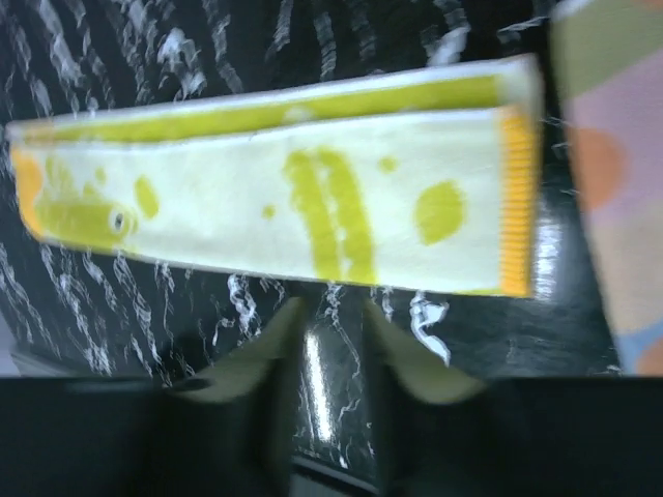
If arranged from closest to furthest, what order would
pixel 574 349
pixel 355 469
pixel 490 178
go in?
pixel 490 178 < pixel 574 349 < pixel 355 469

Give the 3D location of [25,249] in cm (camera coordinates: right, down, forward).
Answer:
(-40.2, -0.5, 52.0)

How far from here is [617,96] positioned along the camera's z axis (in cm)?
17.2

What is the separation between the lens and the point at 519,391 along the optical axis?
33 mm

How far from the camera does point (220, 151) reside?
0.301 meters

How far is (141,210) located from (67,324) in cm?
30.7

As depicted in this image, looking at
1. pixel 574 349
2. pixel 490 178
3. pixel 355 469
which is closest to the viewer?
pixel 490 178

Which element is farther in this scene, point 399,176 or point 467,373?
point 467,373

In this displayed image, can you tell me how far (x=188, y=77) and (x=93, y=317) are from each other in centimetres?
36.8

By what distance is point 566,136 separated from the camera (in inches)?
7.76

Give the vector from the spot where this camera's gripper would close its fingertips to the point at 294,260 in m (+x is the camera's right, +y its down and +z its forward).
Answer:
(-0.029, -0.014, 0.161)

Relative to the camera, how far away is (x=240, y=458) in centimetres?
5.6

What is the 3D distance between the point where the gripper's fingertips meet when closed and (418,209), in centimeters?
11.9

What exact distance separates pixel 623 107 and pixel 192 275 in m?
0.343

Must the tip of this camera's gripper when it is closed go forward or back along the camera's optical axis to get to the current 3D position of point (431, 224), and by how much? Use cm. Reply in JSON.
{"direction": "forward", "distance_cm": 9.5}

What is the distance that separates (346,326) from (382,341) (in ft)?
0.725

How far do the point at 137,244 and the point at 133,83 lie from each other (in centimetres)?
14.7

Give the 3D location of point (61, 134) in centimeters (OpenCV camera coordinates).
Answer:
(-25.8, -11.2, 37.7)

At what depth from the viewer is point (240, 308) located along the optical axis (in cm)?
36.8

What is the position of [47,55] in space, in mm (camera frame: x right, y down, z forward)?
(-247, -170, 344)

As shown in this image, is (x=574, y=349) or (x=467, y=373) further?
(x=467, y=373)

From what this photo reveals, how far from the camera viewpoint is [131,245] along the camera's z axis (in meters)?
0.389

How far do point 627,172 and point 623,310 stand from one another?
73 millimetres

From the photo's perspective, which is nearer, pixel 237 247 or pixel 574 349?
pixel 574 349

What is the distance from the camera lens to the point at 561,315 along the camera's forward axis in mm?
235

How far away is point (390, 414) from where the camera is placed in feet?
0.233

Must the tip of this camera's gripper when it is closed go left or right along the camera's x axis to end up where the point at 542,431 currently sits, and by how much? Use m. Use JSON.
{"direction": "right", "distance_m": 0.018}
